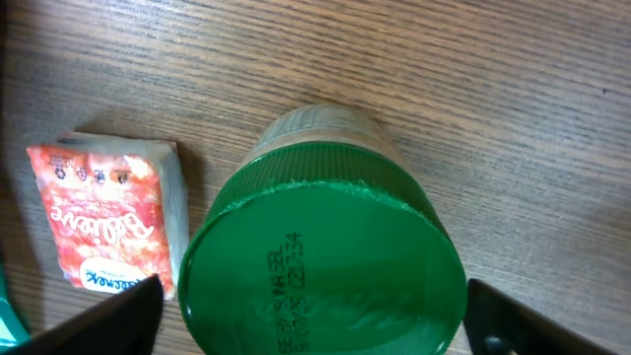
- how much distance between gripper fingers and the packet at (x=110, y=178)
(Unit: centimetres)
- 9.1 centimetres
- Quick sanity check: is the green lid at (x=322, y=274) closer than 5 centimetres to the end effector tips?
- Yes
